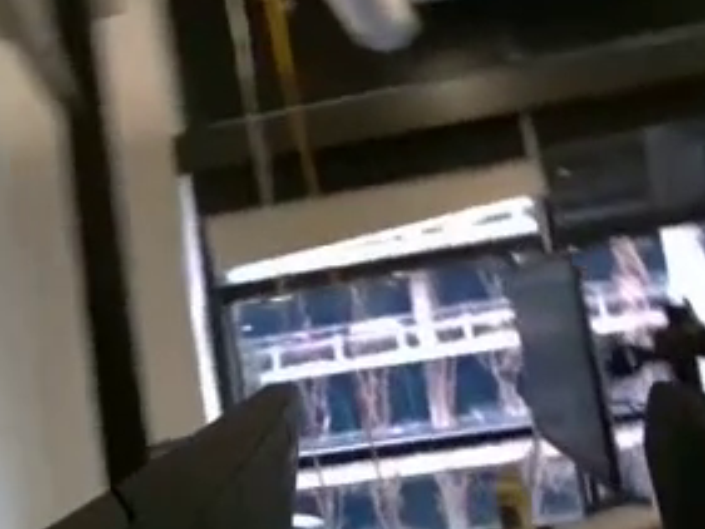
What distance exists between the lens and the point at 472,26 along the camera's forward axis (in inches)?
145.35

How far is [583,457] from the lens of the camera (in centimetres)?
116.5

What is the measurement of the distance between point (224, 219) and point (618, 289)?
1.886m

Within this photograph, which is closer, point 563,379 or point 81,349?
point 563,379

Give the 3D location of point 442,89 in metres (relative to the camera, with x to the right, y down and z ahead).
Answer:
(0.418, -0.800, 3.709)

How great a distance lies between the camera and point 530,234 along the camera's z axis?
12.120 ft

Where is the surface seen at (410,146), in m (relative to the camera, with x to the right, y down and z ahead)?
(0.278, -0.553, 3.830)

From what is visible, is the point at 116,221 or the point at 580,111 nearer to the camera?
the point at 116,221

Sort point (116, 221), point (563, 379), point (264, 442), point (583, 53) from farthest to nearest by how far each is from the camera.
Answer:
point (583, 53)
point (563, 379)
point (116, 221)
point (264, 442)

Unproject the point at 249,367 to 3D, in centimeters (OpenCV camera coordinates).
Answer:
(-48.9, 49.8, 398.0)

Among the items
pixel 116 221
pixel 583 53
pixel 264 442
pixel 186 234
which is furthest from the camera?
pixel 186 234

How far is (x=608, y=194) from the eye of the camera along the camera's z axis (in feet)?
11.810

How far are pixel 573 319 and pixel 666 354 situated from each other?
1.121 feet

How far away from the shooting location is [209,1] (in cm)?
400.4

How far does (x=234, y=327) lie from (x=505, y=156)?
60.23 inches

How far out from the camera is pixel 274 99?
388.6 cm

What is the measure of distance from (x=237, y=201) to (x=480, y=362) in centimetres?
139.8

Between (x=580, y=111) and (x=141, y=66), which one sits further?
(x=141, y=66)

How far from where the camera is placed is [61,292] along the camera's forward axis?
151.14 inches

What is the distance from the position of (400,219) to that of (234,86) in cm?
102.0

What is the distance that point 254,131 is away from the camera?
3.916 meters

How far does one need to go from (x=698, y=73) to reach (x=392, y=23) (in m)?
1.576

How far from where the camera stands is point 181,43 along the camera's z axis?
4024 millimetres
